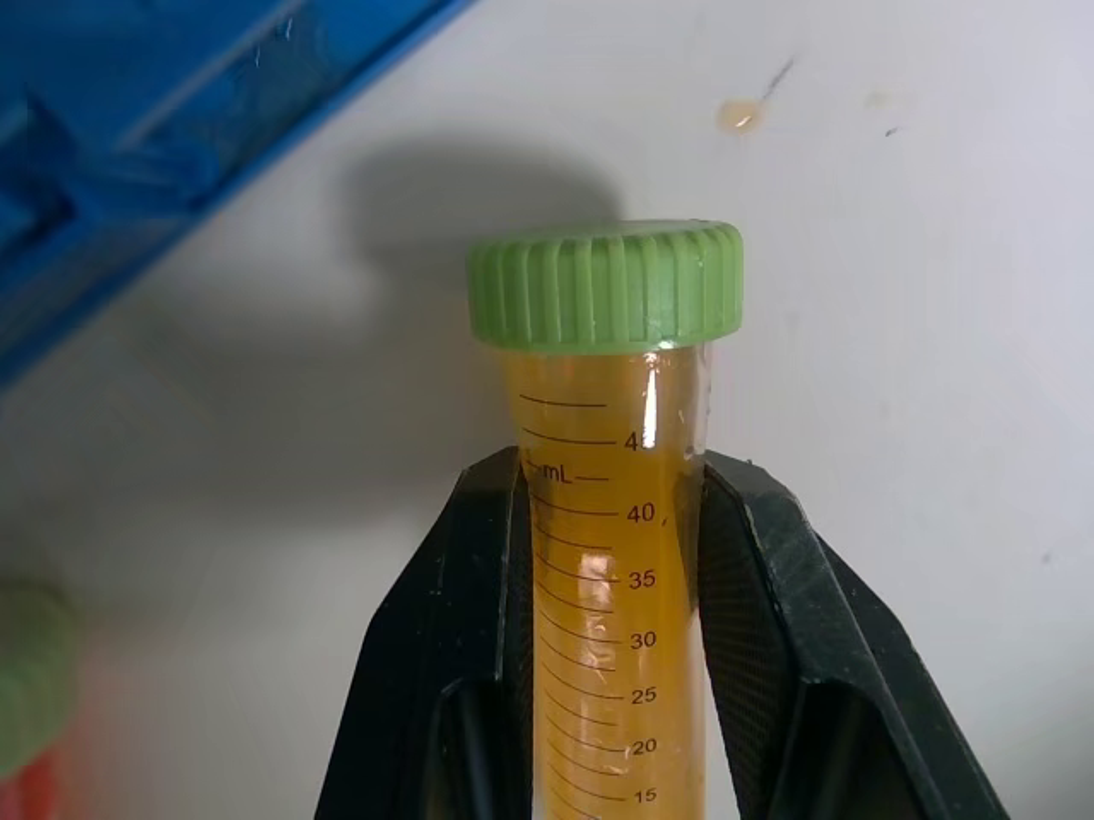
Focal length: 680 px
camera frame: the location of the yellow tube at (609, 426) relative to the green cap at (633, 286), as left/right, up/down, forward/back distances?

0.1 inches left; 0.6 inches down; 0.3 inches forward

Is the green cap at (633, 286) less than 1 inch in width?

yes

